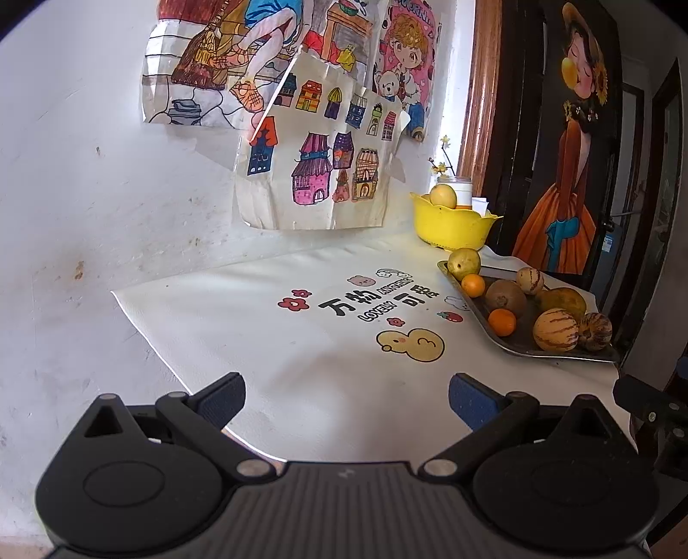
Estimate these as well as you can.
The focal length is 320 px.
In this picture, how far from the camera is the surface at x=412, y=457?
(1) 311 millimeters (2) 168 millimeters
(2) 168 millimeters

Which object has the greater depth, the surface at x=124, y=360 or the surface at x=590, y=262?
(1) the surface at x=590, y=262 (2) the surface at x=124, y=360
(1) the surface at x=590, y=262

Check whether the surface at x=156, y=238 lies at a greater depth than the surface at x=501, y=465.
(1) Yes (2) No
(1) Yes

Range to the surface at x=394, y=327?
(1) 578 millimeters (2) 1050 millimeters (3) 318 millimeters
(3) 318 millimeters

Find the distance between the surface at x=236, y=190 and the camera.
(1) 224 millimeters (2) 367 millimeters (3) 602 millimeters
(2) 367 millimeters

